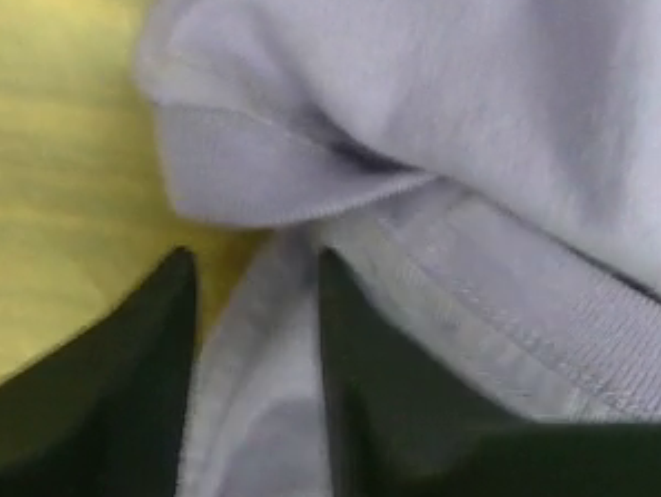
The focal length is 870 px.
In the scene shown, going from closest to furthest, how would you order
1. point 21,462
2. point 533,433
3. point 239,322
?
point 533,433 → point 21,462 → point 239,322

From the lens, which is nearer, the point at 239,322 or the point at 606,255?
the point at 606,255

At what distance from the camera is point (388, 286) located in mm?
153

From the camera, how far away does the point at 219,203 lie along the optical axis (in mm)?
151

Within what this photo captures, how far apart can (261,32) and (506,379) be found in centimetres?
7.1

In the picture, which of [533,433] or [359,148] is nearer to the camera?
[533,433]

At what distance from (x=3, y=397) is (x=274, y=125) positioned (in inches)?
2.91

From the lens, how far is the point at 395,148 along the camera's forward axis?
5.54 inches

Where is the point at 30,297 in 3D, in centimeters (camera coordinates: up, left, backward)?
(-0.9, 5.7, -16.6)

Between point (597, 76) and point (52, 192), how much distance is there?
0.10 m

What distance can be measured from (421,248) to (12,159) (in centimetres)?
7.6

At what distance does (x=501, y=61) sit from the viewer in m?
0.14

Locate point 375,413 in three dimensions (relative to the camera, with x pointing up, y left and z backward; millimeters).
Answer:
(-15, -4, -81)

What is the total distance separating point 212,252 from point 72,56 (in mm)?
45

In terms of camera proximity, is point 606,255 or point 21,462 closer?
point 21,462

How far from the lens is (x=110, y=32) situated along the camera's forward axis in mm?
153

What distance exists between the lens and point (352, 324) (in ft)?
0.35

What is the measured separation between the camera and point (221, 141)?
14.7 cm

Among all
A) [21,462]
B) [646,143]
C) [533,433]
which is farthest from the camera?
[646,143]

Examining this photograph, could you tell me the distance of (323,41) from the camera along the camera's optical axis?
5.39 inches

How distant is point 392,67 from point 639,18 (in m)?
0.04

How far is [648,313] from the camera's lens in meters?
0.15

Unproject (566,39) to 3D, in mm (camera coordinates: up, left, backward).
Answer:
(32, -36, -132)
